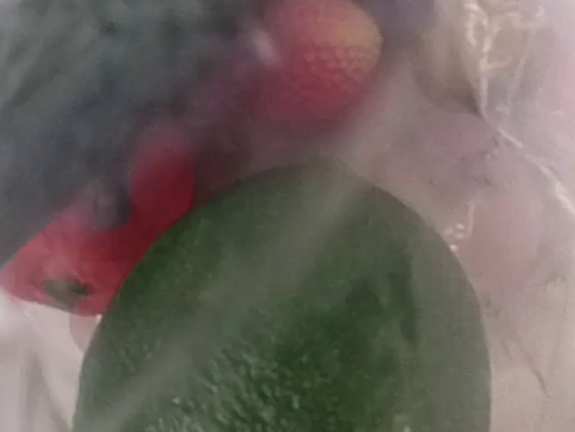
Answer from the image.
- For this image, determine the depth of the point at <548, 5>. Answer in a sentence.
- It's 17.1 cm away.
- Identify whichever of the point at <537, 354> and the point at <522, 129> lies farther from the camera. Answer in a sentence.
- The point at <522, 129>, it's more distant.
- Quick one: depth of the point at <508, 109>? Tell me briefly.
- 16.0 cm or so.
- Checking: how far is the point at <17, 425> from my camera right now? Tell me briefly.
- 15.9 cm or so.
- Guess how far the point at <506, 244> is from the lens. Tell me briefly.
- About 14.6 cm.
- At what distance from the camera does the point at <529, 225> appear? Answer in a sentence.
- It's 14.6 cm away.
